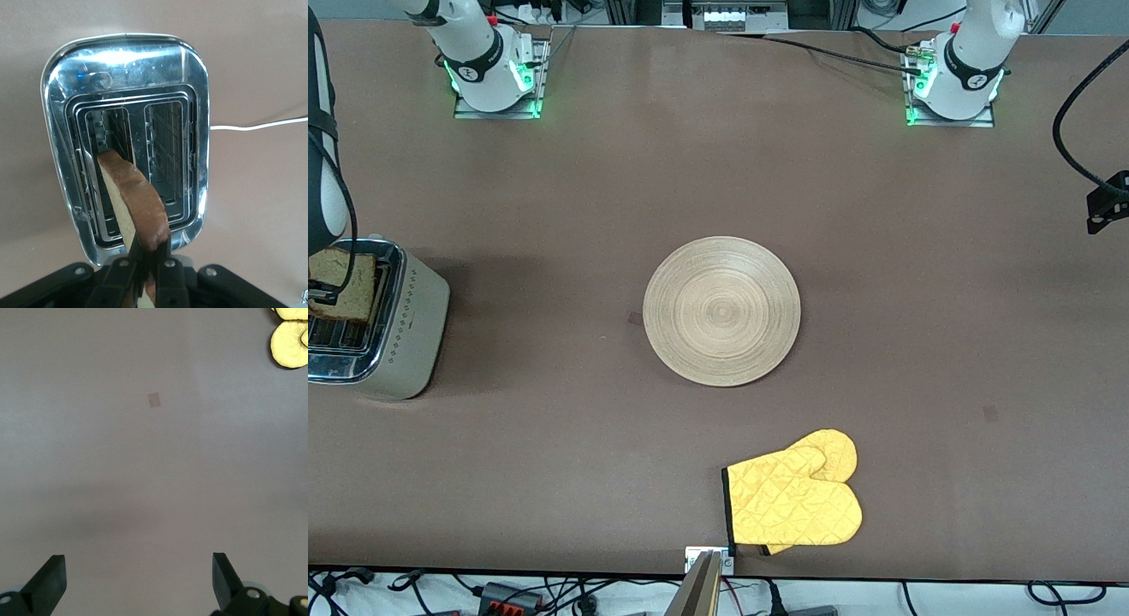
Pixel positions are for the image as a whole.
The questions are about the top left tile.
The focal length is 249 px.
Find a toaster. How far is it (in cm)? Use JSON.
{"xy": [67, 83], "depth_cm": 19.6}
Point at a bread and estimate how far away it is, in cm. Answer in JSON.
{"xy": [136, 204], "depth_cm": 14.1}
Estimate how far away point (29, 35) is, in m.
0.324
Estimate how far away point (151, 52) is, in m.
0.209
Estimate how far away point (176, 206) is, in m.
0.310
